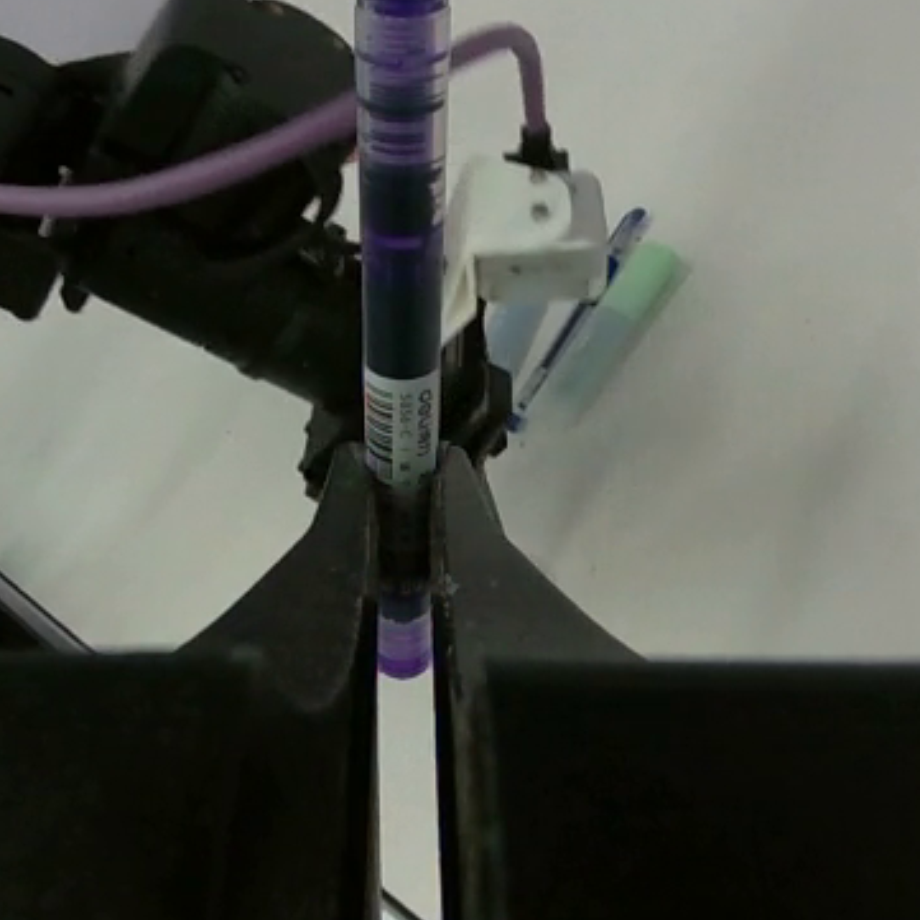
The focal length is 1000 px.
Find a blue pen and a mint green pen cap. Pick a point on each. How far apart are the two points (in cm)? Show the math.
Blue pen: at (638, 217), depth ≈ 56.4 cm
Mint green pen cap: at (656, 268), depth ≈ 53.1 cm
Difference across the image ≈ 3.1 cm
Depth difference = 56.4 - 53.1 = 3.3 cm
Total distance = √(difference across the image² + depth difference²) = √(3.1² + 3.3²) = 4.5 cm
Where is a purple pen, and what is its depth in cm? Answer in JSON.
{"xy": [401, 26], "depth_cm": 9.7}
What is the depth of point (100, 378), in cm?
71.5
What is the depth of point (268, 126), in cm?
28.3
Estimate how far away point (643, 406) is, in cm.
49.2
